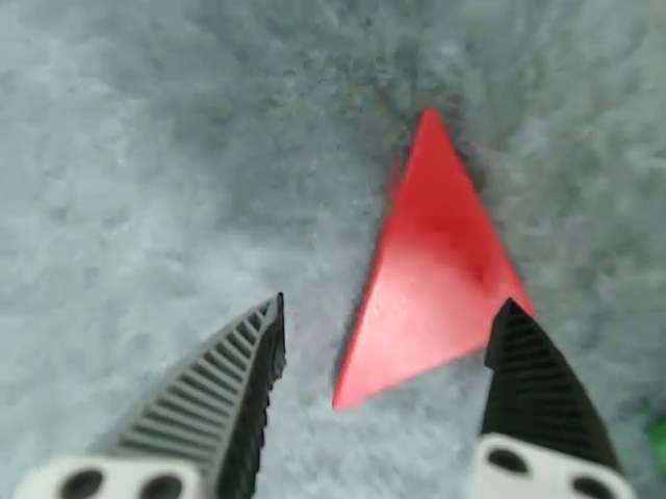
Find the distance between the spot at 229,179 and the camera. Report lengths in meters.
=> 0.131 meters
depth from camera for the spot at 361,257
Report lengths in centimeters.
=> 13.6 centimeters
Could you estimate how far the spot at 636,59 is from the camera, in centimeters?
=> 11.5 centimeters
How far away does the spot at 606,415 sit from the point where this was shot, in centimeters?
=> 15.0 centimeters
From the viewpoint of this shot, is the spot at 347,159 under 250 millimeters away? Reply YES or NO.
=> YES
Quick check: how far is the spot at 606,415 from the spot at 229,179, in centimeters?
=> 13.8 centimeters
